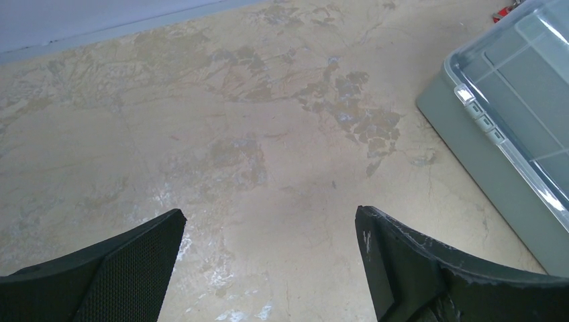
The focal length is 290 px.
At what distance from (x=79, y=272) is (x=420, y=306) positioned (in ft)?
0.293

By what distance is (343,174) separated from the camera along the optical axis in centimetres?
42.4

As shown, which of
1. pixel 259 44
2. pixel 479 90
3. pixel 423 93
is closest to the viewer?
pixel 479 90

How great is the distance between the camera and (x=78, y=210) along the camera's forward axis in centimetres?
37.6

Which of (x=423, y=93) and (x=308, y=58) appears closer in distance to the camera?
(x=423, y=93)

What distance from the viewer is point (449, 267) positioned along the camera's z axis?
72mm

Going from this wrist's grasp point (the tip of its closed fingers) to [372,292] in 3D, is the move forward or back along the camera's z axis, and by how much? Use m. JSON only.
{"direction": "back", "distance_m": 0.024}

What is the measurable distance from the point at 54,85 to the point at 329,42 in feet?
1.386

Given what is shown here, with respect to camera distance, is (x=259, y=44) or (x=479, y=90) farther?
(x=259, y=44)

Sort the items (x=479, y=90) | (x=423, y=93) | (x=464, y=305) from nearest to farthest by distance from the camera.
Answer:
1. (x=464, y=305)
2. (x=479, y=90)
3. (x=423, y=93)

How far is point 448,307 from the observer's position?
2.63 inches

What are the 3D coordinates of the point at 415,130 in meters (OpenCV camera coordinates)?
(0.199, -0.052, 0.454)

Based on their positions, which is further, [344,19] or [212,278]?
[344,19]

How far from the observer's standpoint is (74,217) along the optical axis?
373 mm

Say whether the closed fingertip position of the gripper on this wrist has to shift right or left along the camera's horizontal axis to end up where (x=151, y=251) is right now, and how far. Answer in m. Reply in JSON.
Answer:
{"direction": "left", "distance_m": 0.042}

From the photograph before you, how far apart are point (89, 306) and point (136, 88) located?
0.421 meters

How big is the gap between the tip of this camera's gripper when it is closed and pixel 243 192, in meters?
0.261

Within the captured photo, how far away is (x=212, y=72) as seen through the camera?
1.456ft

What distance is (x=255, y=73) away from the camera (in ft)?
1.479

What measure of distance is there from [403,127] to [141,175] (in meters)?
0.394

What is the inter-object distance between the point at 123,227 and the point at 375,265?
363 millimetres

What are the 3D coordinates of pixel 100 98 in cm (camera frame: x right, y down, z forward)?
(-27.4, -9.5, 41.6)

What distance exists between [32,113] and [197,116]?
22.8 centimetres

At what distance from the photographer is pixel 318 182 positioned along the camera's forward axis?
41.7 cm

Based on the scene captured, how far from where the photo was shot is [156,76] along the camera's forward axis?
1.422 ft

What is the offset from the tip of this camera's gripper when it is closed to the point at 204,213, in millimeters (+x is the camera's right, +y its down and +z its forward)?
(-106, 44, 243)

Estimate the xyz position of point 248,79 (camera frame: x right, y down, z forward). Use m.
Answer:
(-0.063, -0.130, 0.447)
